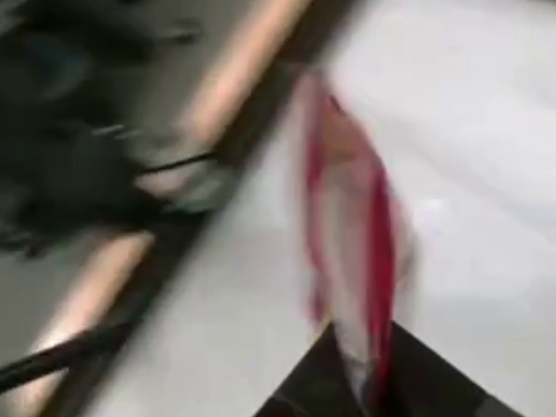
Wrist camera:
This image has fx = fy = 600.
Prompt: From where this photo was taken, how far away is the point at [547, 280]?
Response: 390 mm

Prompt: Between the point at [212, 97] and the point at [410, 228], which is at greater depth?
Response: The point at [212, 97]

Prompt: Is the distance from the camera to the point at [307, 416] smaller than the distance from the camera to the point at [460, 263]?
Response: Yes

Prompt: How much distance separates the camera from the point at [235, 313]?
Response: 587 mm

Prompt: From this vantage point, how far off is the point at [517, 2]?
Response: 497 mm

